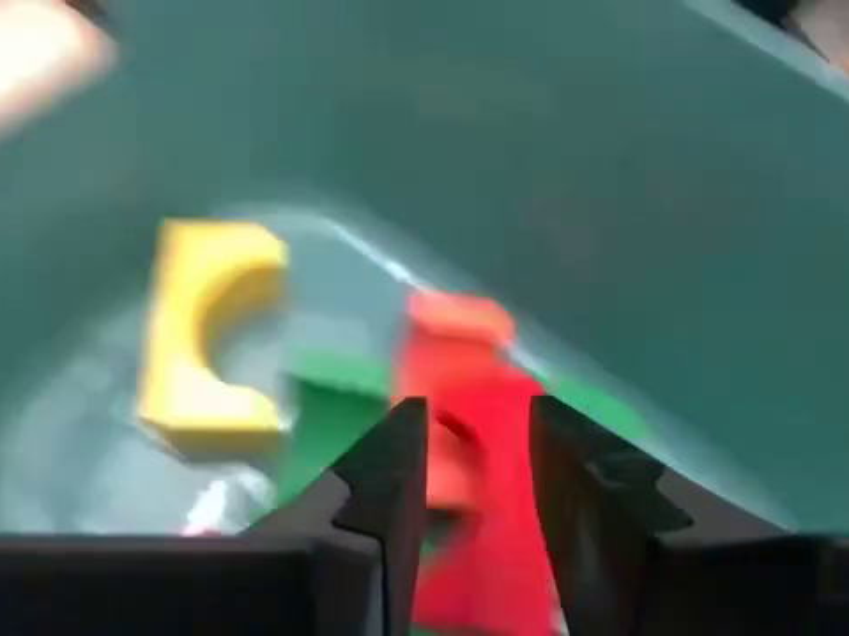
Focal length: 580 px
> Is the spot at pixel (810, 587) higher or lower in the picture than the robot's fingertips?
In the picture, the spot at pixel (810, 587) appears lower than the robot's fingertips.
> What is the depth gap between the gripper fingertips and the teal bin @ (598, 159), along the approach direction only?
5.9 cm more.
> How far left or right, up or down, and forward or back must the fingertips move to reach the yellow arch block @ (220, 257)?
Looks like 7.2 cm to the left, 1.3 cm up and 7.2 cm forward.
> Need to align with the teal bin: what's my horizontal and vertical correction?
3.5 cm to the right and 4.3 cm up to line up with the teal bin.
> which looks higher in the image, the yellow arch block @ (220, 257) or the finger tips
In the image, the yellow arch block @ (220, 257) appears higher than the finger tips.
